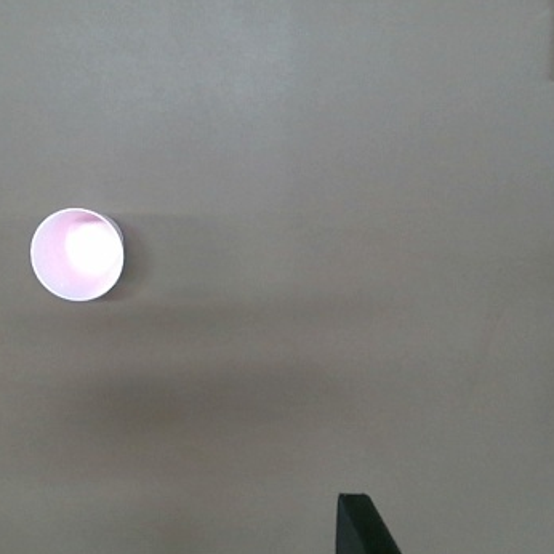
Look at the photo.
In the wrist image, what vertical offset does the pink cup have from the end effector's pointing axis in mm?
54 up

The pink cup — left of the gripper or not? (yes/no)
Yes

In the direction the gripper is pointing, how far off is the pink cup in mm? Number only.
417

